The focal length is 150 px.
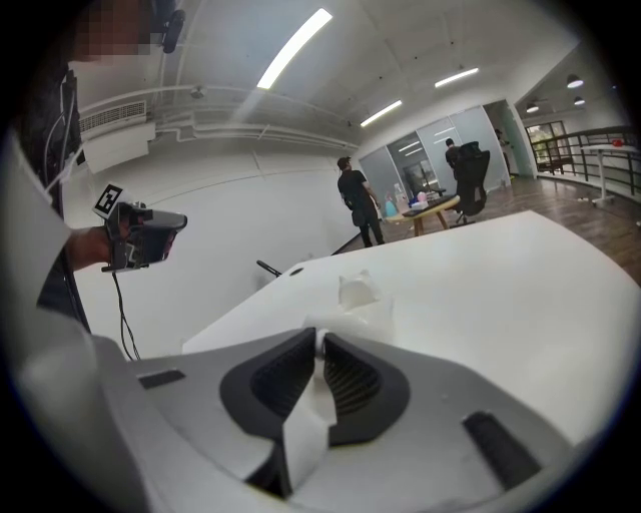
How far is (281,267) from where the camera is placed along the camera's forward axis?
2579 millimetres

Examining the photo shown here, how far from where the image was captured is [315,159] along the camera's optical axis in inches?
147.03

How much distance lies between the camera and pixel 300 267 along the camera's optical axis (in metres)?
0.68

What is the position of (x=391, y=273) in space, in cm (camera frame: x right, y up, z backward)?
(15.5, -4.1, -31.0)

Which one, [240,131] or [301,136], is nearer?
[240,131]

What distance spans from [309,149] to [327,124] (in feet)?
3.38

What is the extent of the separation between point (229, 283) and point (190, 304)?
23.91 inches

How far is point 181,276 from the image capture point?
60.86 inches

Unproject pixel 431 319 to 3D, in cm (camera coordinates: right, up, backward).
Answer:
(14.3, -8.4, -16.0)

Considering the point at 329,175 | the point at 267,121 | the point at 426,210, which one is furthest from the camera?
the point at 329,175

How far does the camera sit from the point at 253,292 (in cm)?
218.1

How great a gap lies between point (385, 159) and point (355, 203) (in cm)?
353.7

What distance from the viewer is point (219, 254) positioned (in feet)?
6.35

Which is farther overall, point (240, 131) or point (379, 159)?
point (379, 159)

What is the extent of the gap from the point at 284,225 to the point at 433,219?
3099 mm

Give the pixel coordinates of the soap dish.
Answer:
[318,339]

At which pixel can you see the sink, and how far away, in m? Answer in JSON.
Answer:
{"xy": [358, 292], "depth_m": 0.201}

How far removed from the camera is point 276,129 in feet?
7.25

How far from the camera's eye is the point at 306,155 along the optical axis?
3.52 meters
